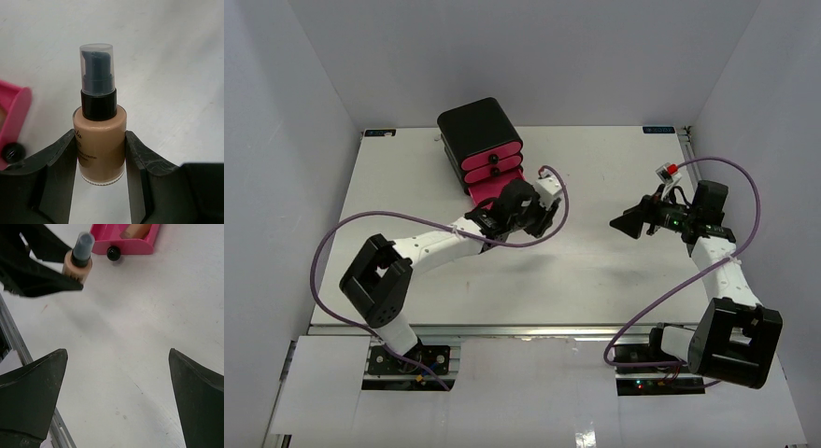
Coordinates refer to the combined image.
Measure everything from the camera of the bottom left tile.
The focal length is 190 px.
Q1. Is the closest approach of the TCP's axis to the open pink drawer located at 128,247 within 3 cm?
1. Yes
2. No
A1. 2.

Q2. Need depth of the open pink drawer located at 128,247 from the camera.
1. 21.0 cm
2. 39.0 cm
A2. 2.

